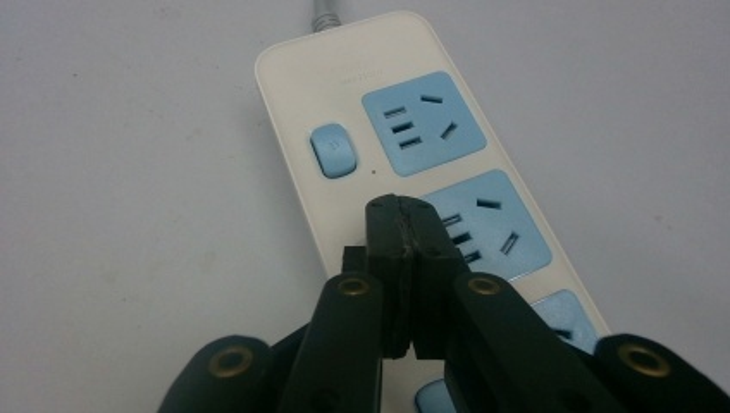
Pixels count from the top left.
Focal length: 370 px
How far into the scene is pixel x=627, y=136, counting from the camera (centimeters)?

It's 16.5 cm away.

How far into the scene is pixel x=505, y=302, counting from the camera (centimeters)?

It's 6.7 cm away.

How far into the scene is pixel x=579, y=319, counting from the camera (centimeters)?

It's 10.7 cm away.

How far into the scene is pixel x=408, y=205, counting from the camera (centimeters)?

It's 9.3 cm away.

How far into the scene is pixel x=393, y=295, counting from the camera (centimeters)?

It's 7.7 cm away.

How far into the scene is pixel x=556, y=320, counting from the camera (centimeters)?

It's 10.7 cm away.

